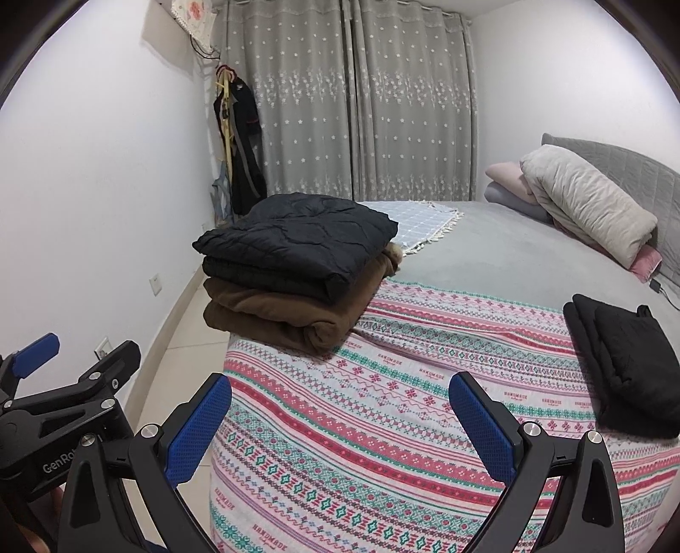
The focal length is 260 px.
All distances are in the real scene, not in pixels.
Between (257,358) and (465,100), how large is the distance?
306.6 cm

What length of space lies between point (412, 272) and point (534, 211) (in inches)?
50.16

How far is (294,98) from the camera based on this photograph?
5.746ft

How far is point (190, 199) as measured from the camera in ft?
4.94

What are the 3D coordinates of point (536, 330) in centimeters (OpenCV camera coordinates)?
(41.1, 7.3, 42.4)

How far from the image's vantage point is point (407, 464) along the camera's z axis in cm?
25.3

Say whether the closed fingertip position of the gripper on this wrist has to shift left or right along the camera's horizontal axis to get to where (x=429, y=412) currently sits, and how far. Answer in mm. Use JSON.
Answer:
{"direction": "right", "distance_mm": 124}

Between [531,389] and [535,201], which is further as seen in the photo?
[535,201]

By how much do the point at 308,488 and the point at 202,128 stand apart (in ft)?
7.88

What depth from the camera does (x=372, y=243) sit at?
0.49m

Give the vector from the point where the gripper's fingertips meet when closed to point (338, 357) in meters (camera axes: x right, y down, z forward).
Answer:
(-0.004, 0.067, 0.295)

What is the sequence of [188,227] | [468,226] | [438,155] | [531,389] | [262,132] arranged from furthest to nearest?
[438,155]
[262,132]
[188,227]
[468,226]
[531,389]

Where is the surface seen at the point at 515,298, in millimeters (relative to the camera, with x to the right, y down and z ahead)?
(435, 9, 536)

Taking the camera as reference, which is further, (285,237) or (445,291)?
(445,291)

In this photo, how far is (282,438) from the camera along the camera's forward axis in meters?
0.29

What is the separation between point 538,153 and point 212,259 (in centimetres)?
175.9

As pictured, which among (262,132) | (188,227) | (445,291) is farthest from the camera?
(262,132)

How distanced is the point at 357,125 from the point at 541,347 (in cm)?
229.9

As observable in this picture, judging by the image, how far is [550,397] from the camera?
0.949ft

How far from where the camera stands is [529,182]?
113.0 centimetres

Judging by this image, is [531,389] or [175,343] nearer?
[531,389]

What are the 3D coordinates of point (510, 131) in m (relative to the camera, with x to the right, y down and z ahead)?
(1.686, -1.623, 1.766)

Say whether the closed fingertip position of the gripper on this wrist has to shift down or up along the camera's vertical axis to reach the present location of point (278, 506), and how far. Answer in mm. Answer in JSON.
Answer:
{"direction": "down", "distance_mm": 192}

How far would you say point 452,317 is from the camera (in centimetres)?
49.4

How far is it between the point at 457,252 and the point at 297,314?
24.10 inches

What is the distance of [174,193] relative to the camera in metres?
1.26

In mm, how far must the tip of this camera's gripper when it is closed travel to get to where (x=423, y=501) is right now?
223
